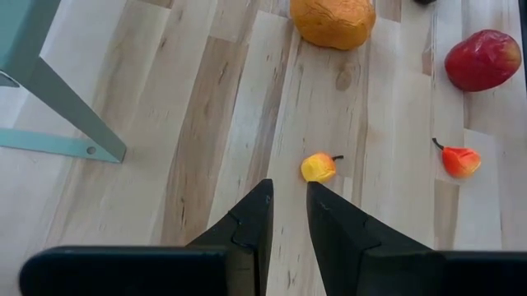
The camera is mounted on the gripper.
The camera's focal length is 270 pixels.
If the arm picks up the orange oblong fruit at (319,167) and sets it down on the small fruit at (483,58), is its sideways motion in the image leftward?
Options: no | yes
no
If the picture were mirrored horizontally, on which side of the small fruit at (483,58) would the orange oblong fruit at (319,167) show up, left or right?
Options: left | right
right
